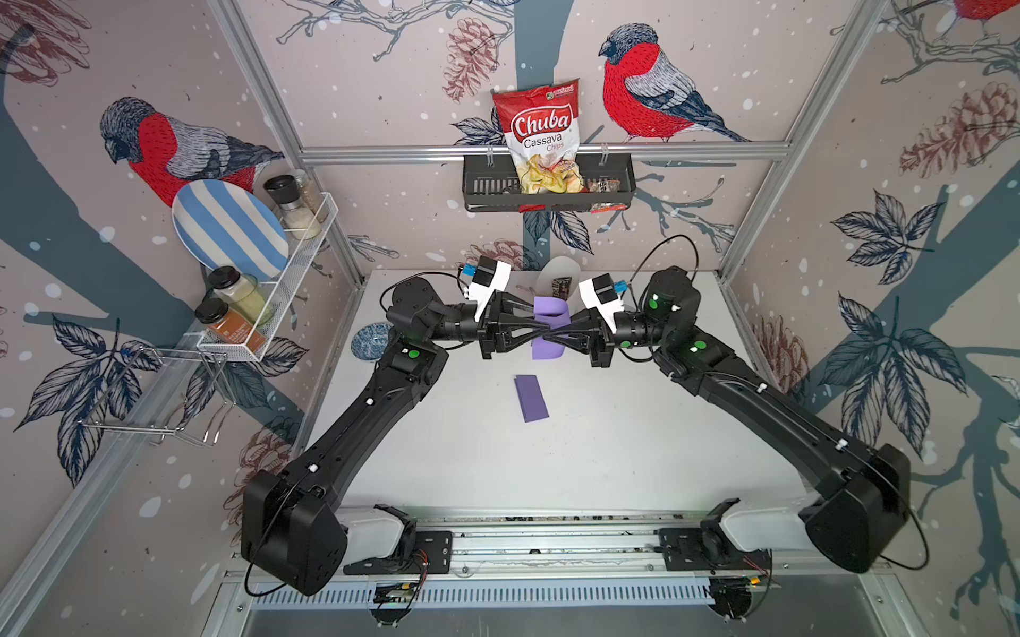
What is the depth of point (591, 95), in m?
0.884
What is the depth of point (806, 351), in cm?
94.4
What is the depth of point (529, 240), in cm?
120.7
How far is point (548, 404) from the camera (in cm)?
96.7
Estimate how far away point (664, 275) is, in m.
0.562
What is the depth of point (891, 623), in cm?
68.2
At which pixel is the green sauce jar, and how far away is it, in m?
(258, 312), 0.674 m
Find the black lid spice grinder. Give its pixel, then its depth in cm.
(285, 189), 79.6 cm
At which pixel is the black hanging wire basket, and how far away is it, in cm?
(609, 183), 92.5 cm
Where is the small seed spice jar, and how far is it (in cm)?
(308, 195), 86.3 cm
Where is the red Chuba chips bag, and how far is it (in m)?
(540, 123), 0.810 m
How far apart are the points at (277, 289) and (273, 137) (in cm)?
41.4
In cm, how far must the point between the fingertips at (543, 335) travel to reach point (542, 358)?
4.7
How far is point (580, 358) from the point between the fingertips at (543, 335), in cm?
7.1
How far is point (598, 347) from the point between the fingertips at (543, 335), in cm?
9.0
